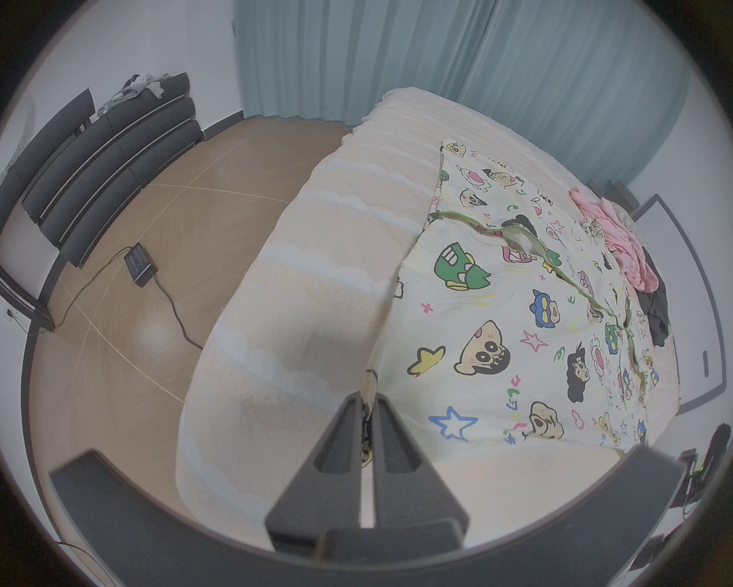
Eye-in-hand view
How far do you reckon point [341, 251] is from point [378, 256]? [inches] Tell me briefly.
Answer:
approx 1.1 inches
Tell me how far into the scene point [344, 173] sits, measured from the camera. [inches] Answer in a sentence.
Answer:
It's 8.0 inches away.
Camera-to-point [225, 301] range? [inches] Tell me briefly.
Answer:
Roughly 20.7 inches.
